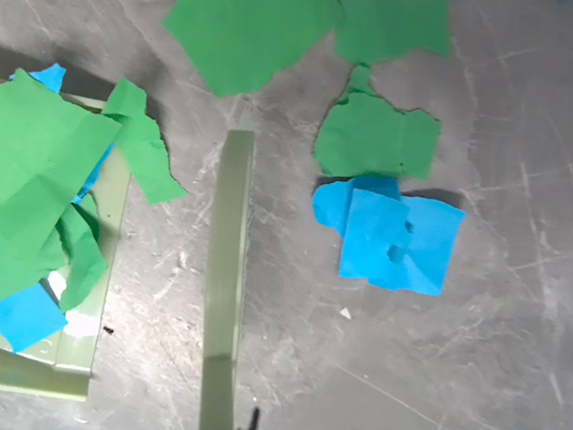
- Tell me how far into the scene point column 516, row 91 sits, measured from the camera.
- 220 millimeters
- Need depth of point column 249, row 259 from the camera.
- 210 millimeters
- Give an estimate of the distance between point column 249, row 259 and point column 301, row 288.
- 29 millimeters
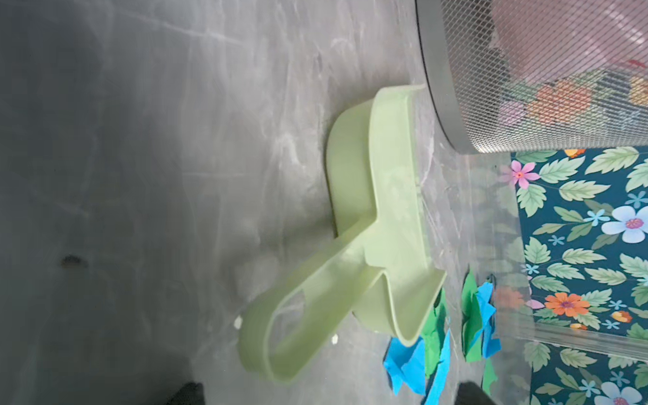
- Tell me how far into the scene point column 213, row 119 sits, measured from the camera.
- 106 millimeters
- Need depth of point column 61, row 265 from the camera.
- 74 millimeters
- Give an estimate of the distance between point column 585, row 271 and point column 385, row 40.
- 742 millimeters
